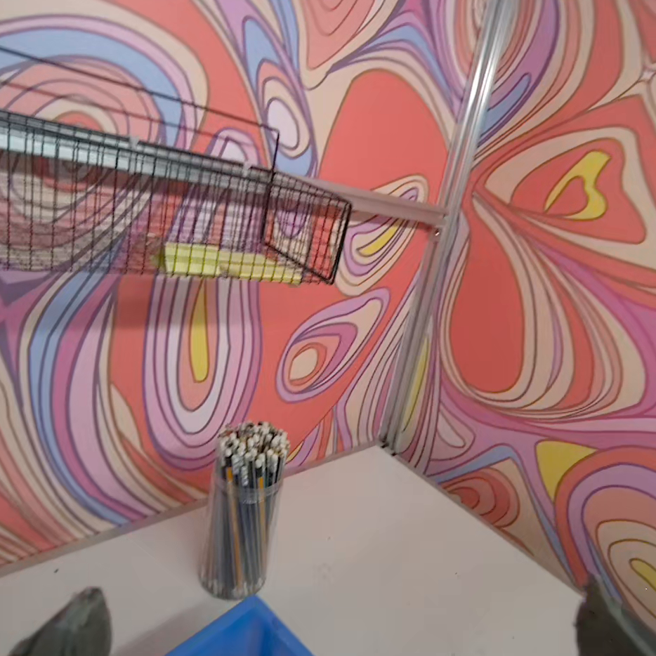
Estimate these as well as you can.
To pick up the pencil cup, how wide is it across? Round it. 8 cm
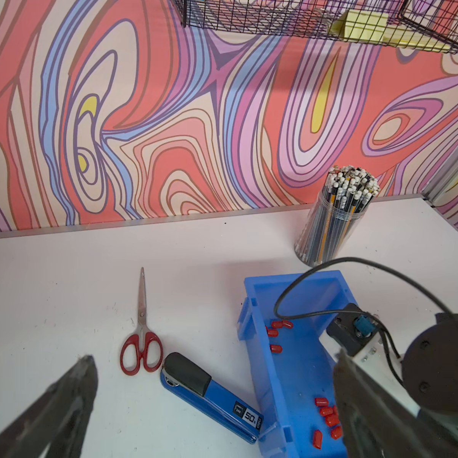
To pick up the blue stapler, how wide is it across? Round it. 4 cm
